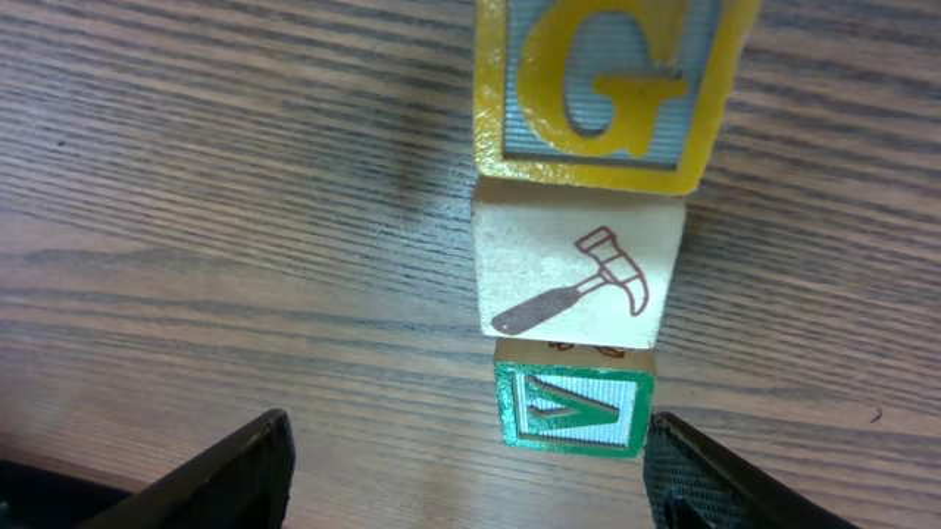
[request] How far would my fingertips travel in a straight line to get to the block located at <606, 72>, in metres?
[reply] 0.071
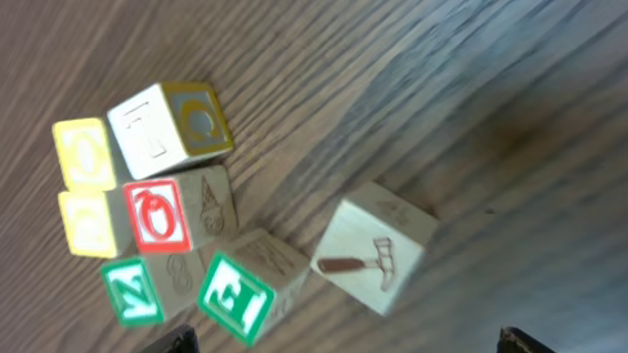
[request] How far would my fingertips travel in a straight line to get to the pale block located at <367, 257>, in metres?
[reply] 0.043
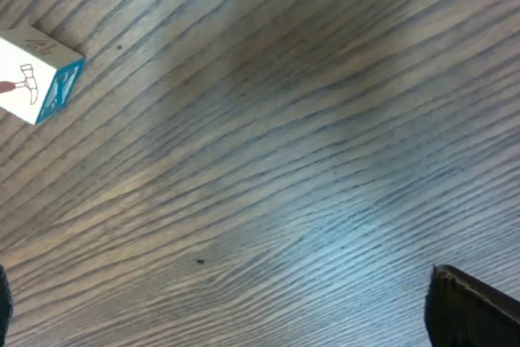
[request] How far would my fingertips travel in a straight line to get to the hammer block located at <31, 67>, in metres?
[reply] 0.129
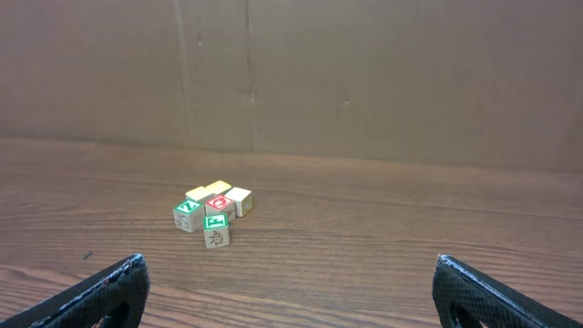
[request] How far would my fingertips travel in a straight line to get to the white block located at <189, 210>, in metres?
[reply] 0.330
